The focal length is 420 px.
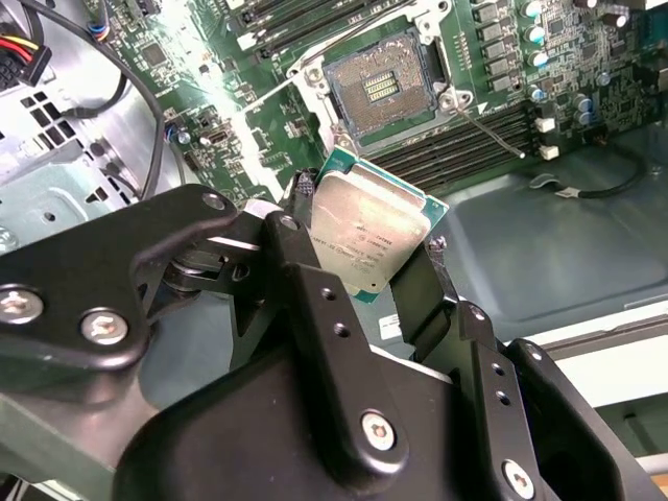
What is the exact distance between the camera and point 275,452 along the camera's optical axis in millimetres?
60

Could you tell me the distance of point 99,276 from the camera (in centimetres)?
7.0

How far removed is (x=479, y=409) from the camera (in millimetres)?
82

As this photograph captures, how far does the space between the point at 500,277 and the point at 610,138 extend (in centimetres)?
13.4

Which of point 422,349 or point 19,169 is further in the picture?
point 19,169

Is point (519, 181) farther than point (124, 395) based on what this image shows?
Yes

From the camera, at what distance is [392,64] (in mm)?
249

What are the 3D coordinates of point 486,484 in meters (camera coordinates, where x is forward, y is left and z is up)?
(0.066, -0.025, -0.038)

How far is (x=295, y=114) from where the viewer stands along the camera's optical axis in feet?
0.890

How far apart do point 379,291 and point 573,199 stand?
0.162 meters

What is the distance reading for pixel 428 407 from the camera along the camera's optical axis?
84mm

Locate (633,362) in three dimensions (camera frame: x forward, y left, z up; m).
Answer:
(0.181, -0.133, -0.051)

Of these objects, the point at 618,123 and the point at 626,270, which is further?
the point at 618,123

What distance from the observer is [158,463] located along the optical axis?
5.2 cm

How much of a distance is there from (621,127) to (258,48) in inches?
9.45

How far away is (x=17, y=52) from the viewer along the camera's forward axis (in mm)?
214

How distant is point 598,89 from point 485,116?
0.070 metres

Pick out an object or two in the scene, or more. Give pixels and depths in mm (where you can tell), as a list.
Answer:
- thin wire lever (495, 136)
- cpu (365, 245): 155 mm
